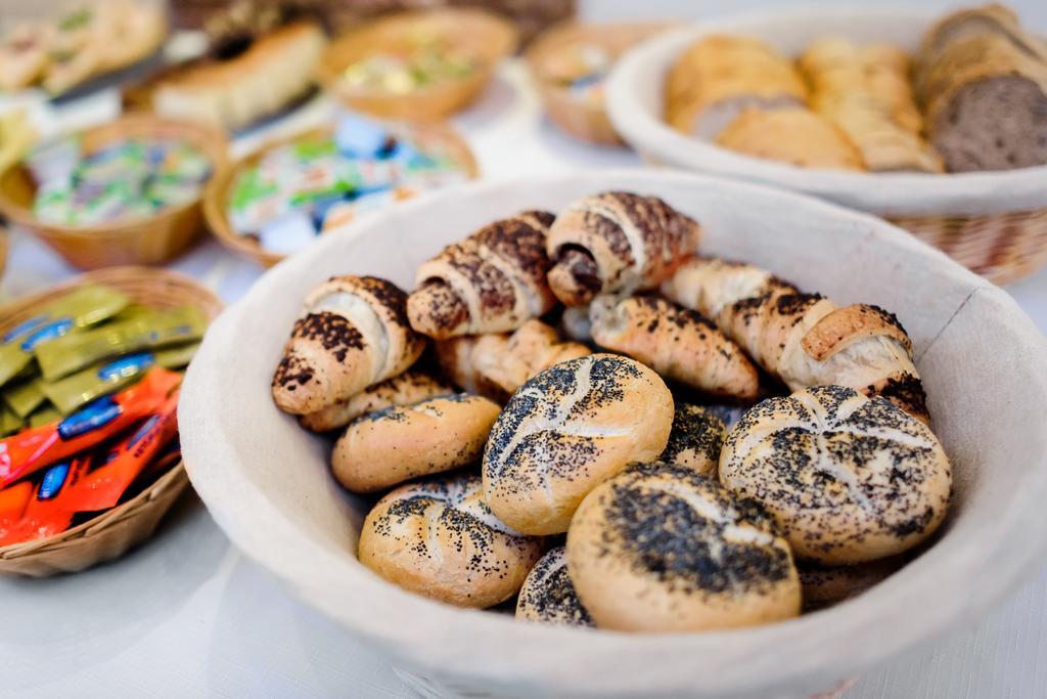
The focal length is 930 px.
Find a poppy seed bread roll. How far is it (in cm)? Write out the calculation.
Pixel: (678, 555)
Edge pixels: (568, 531), (799, 581)
Apparent size = √((799 − 568)² + (581 − 531)²) = 236 px
Real size ≈ 7.8 cm
Depth = focal length × real size ÷ apparent size = 930 × 7.8 ÷ 236 = 30.7 cm
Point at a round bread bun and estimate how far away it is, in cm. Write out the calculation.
Pixel: (838, 474)
Edge pixels: (728, 438), (948, 506)
Apparent size = √((948 − 728)² + (506 − 438)²) = 230 px
Real size ≈ 8.3 cm
Depth = focal length × real size ÷ apparent size = 930 × 8.3 ÷ 230 = 33.6 cm
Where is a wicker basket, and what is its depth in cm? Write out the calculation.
Pixel: (232, 172)
Edge pixels: (206, 216), (461, 136)
Apparent size = √((461 − 206)² + (216 − 136)²) = 267 px
Real size ≈ 18.2 cm
Depth = focal length × real size ÷ apparent size = 930 × 18.2 ÷ 267 = 63.4 cm
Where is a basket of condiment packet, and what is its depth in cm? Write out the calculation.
Pixel: (328, 182)
Edge pixels: (207, 218), (464, 140)
Apparent size = √((464 − 207)² + (218 − 140)²) = 269 px
Real size ≈ 18.1 cm
Depth = focal length × real size ÷ apparent size = 930 × 18.1 ÷ 269 = 62.6 cm
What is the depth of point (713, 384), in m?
0.407
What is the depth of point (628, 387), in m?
0.361
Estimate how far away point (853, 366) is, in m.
0.381
